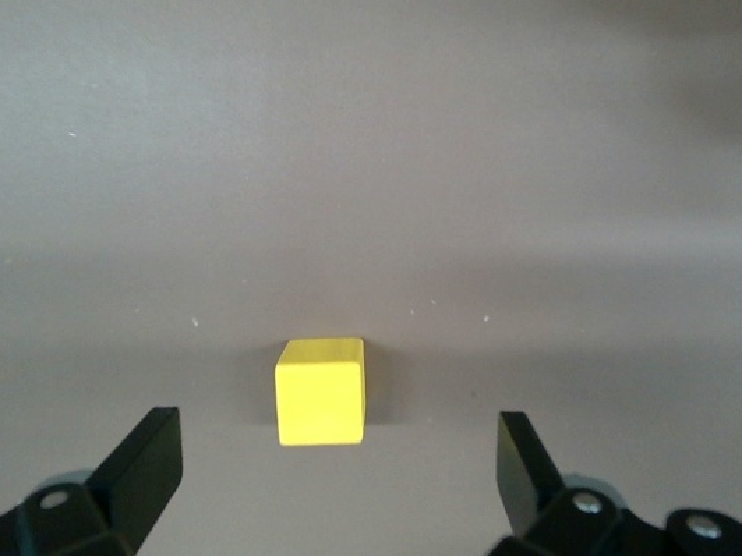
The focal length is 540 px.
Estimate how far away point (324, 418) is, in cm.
31.3
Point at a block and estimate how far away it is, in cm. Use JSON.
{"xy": [322, 390], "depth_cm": 31.1}
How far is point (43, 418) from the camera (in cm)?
36.8
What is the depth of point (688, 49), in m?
0.330
